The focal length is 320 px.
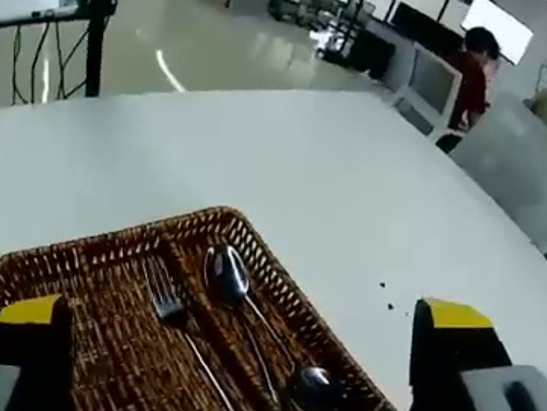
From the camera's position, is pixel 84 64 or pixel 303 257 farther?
pixel 84 64

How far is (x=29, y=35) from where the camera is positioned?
6.820ft

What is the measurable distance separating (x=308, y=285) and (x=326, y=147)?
0.324 metres

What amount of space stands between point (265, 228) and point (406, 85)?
1.987 metres

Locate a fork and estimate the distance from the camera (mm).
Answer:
(190, 346), 266 mm

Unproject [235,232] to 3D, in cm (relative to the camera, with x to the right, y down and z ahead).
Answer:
(-4.0, 3.0, 34.3)

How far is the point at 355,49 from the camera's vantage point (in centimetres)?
413.8

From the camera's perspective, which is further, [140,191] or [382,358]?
[140,191]

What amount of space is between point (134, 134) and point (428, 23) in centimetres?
521.3

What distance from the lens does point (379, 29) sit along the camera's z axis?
154.53 inches

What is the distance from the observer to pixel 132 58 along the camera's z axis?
241.9 centimetres

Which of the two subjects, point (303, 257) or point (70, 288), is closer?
point (70, 288)

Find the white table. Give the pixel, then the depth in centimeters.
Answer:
(234,155), 49.4 centimeters

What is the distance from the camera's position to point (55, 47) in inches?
81.81

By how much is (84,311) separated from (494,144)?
110.1 centimetres

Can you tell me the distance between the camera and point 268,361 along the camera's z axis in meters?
0.281

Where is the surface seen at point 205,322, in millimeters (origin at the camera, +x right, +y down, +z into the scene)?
(-58, 106, 268)

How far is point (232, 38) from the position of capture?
358.6 centimetres

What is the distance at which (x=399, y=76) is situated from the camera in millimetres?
3942
